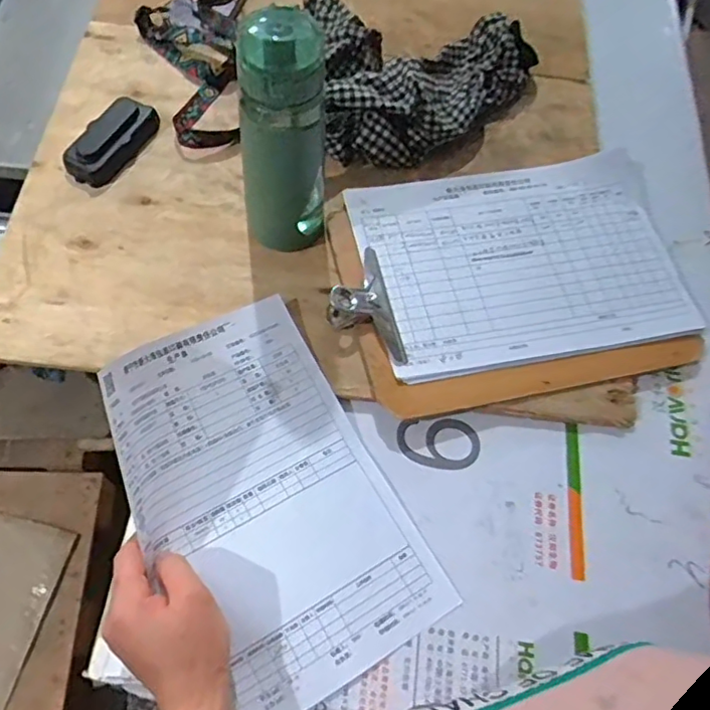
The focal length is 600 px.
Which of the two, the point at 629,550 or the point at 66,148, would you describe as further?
the point at 66,148

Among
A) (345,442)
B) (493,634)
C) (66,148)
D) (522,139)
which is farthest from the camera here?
(522,139)

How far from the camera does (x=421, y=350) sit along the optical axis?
1.710ft

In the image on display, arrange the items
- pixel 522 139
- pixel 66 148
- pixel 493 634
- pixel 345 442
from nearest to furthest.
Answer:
pixel 493 634
pixel 345 442
pixel 66 148
pixel 522 139

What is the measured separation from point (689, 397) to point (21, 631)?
1.18 m

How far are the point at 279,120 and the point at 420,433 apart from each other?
0.917 feet

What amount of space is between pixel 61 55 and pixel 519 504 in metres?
0.71

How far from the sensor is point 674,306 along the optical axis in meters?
0.57

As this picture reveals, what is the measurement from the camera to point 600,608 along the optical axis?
0.47 m

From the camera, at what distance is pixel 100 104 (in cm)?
61.4

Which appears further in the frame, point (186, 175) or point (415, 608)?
point (186, 175)

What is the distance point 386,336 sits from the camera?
524 mm

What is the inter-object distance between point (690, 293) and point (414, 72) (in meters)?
0.34

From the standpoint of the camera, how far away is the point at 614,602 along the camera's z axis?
46.9 centimetres

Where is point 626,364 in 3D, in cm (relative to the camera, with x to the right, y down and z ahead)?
(24.2, 0.9, 54.7)

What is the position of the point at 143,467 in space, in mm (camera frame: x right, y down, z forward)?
(-154, 82, 427)

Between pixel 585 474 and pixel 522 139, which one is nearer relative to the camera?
pixel 585 474

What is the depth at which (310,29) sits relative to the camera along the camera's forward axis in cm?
39.4

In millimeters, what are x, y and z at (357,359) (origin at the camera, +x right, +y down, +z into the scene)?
(2, 4, 523)

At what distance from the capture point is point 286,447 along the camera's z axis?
49.1 centimetres

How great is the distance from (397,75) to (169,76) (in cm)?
25.7

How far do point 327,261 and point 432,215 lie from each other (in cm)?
11.7

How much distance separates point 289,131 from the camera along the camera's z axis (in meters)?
0.44
